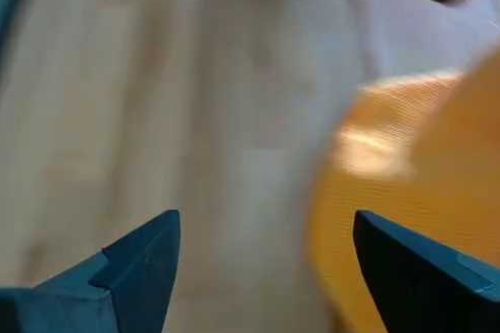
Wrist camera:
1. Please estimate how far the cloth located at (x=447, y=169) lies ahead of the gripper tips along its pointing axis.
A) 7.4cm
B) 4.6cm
A) 7.4cm
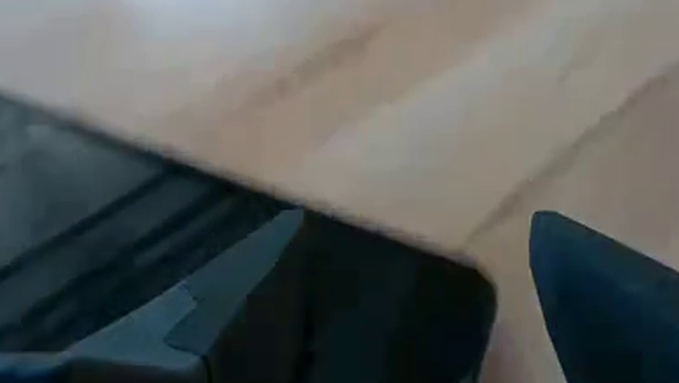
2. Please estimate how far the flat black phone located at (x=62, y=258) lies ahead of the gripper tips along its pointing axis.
1.1cm
